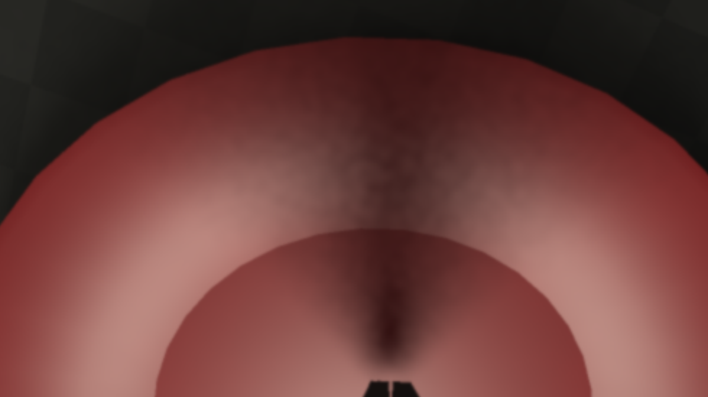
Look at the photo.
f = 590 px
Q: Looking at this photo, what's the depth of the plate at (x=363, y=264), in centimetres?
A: 14.6cm.
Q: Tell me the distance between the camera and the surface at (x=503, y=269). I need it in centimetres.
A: 14.5cm.
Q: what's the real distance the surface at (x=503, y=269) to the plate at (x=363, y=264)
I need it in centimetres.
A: 3.5cm.
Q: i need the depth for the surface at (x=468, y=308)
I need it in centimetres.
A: 14.9cm.
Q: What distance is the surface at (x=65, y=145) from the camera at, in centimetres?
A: 14.2cm.
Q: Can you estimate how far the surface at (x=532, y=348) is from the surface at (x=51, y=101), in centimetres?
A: 13.1cm.
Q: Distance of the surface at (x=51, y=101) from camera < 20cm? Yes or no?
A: Yes.
